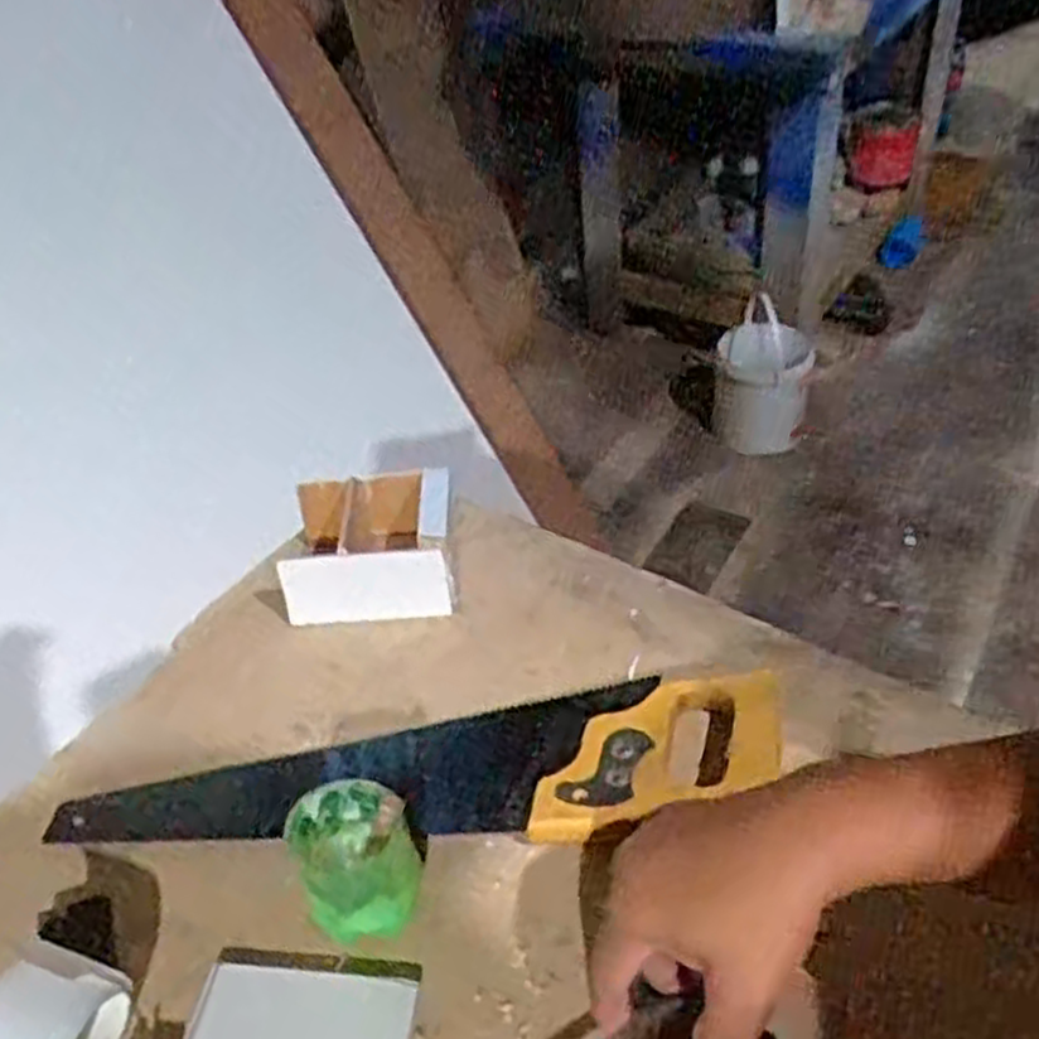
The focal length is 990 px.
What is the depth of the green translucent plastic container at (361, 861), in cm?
49.3
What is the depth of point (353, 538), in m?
0.651
